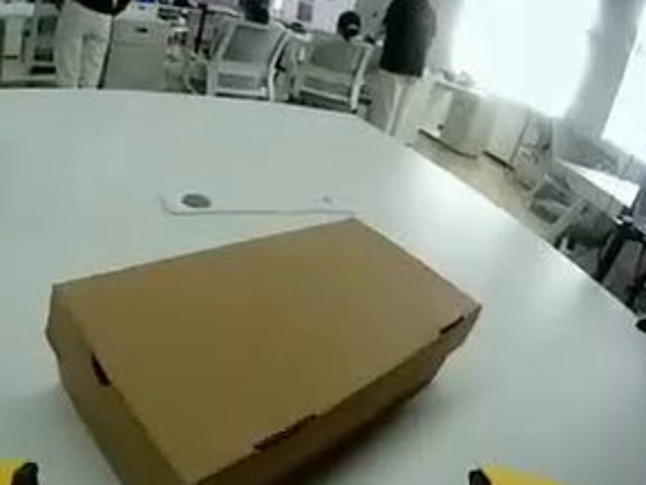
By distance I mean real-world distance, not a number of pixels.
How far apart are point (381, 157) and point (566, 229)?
1635mm

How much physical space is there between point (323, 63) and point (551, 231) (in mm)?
1901

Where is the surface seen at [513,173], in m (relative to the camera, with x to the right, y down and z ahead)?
(1.961, -0.702, 4.518)

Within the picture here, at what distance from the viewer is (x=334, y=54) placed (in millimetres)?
3102

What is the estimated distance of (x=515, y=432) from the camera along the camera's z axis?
0.393 metres

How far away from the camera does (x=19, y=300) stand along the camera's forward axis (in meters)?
0.346

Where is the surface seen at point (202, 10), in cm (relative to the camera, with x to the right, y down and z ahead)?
(-79.1, -162.8, 291.4)

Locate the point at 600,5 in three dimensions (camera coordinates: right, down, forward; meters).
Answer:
(2.801, -2.277, 3.600)

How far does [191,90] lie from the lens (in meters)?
2.852

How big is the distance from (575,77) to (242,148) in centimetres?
436.3

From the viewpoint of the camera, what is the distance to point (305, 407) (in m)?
0.235

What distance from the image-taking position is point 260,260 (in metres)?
0.344

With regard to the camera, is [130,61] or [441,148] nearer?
[130,61]

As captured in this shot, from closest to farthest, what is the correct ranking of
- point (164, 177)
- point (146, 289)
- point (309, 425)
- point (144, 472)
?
point (144, 472) < point (309, 425) < point (146, 289) < point (164, 177)

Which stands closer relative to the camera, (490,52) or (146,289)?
(146,289)

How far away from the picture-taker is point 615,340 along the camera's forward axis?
618 millimetres

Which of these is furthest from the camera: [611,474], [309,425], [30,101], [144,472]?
[30,101]

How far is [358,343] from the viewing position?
0.969 feet

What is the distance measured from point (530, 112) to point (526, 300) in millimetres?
4335

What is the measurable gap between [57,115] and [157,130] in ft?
0.662

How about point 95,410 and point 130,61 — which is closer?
point 95,410

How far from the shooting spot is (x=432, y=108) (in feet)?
14.828

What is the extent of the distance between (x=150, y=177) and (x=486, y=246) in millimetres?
542
